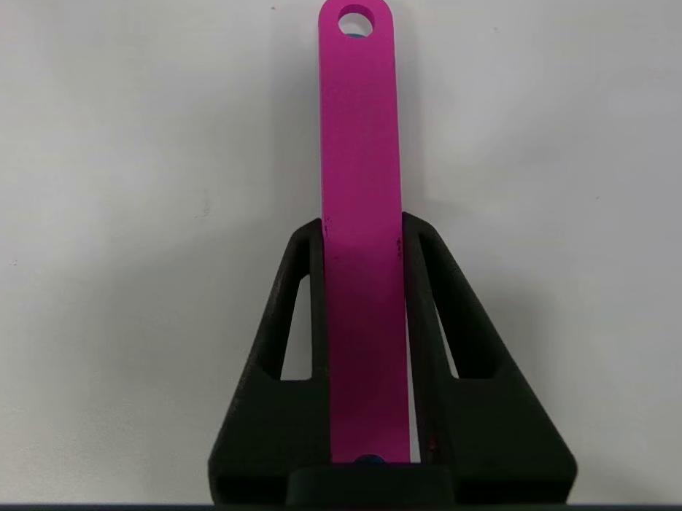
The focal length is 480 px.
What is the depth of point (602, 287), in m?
0.132
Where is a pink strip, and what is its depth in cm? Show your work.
Location: (362, 168)
Endpoints: (321, 229), (402, 225)
Span in pixels = sqrt((402 - 321)^2 + (229 - 225)^2) = 81 px
True span ≈ 2.0 cm
Depth = focal length * true span / span in pixels = 480 * 2.0 / 81 = 11.9 cm
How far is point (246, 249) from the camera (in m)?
0.130
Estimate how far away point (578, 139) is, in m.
0.138
